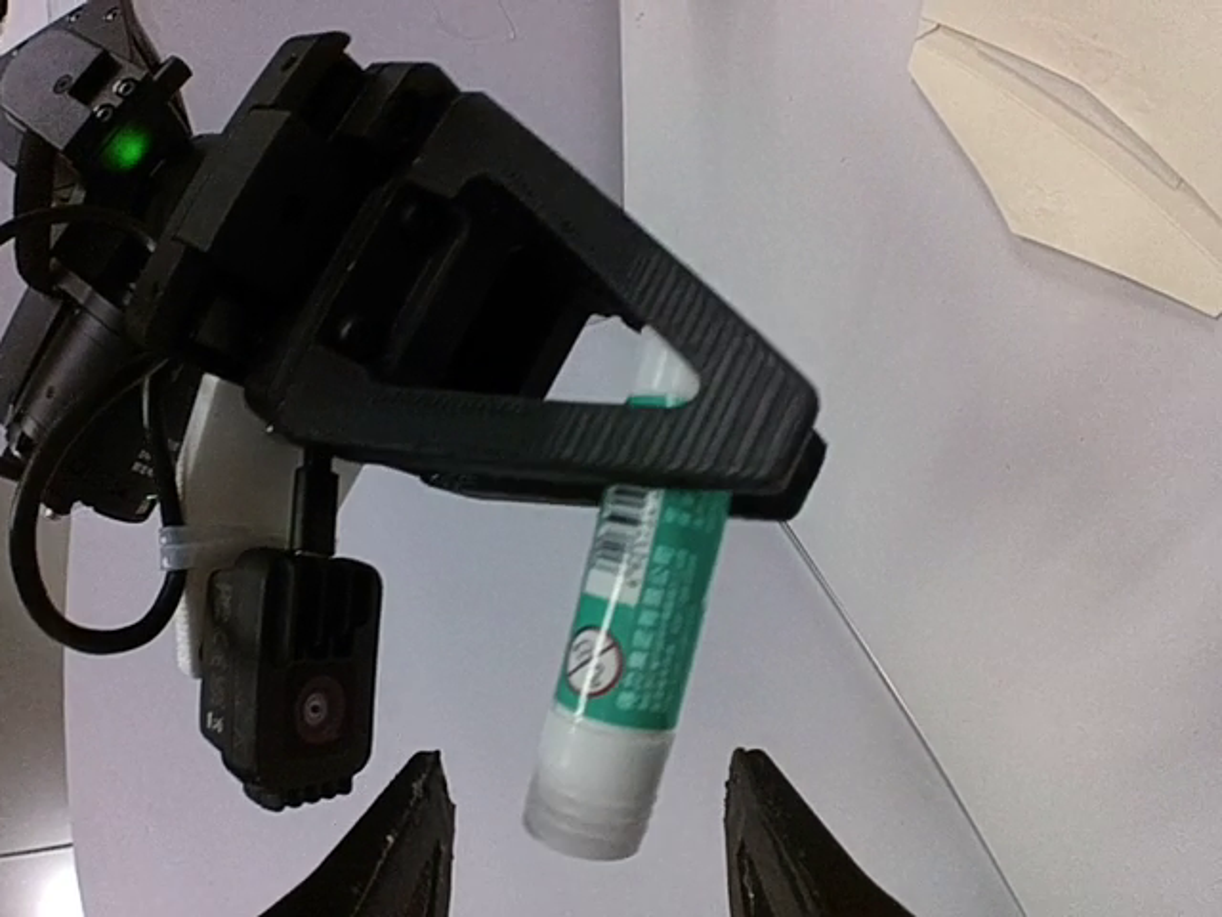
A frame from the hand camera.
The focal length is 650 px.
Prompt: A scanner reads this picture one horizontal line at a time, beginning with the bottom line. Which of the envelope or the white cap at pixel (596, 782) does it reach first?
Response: The white cap.

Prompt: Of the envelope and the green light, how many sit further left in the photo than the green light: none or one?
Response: None.

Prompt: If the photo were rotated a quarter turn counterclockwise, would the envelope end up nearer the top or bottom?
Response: Top.

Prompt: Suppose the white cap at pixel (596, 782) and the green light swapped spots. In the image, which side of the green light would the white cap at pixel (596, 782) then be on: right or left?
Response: Left.

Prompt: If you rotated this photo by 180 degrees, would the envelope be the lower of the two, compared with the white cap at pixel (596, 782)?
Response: Yes.

